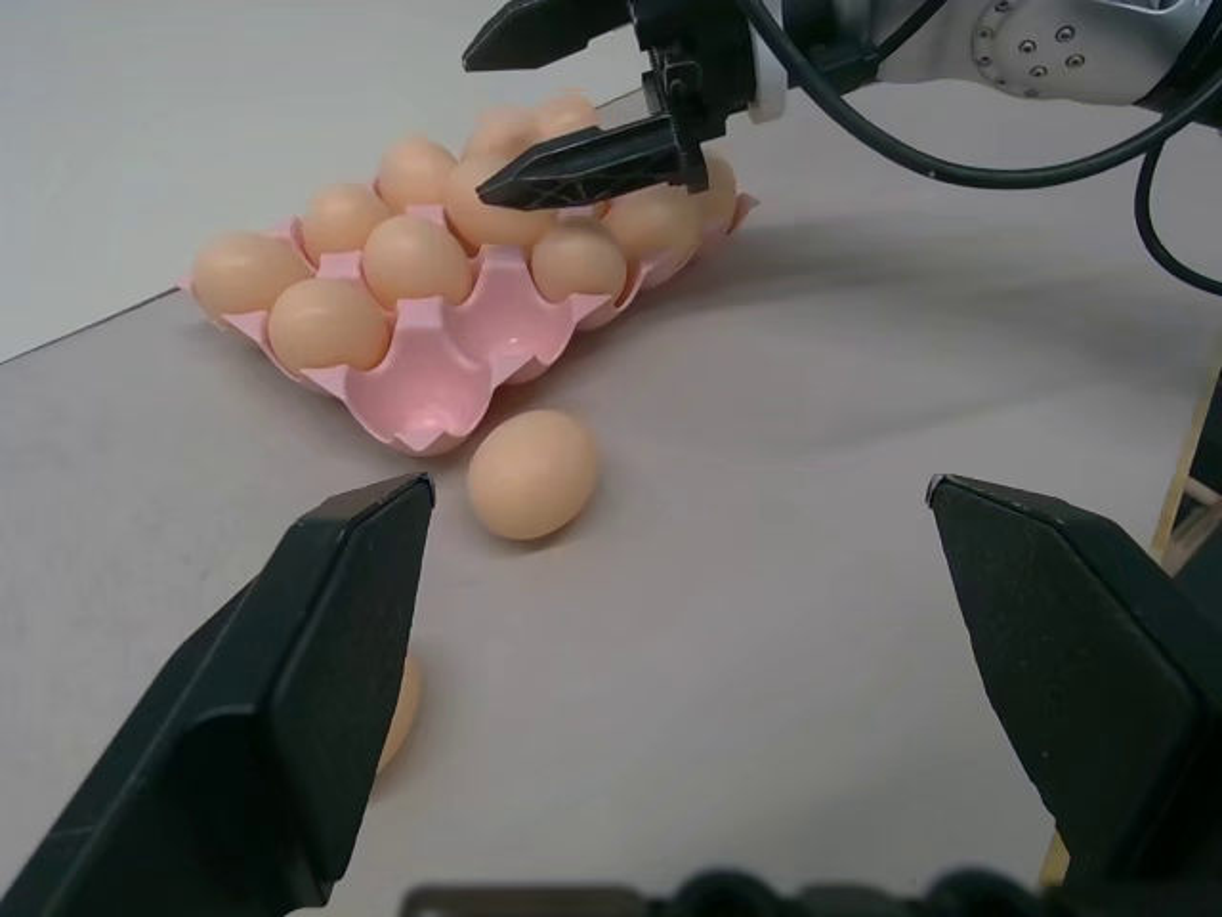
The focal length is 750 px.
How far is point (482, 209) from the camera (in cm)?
30.3
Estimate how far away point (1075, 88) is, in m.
0.27
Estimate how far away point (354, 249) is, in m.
0.29
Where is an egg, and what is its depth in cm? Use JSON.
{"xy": [325, 323], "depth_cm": 25.5}
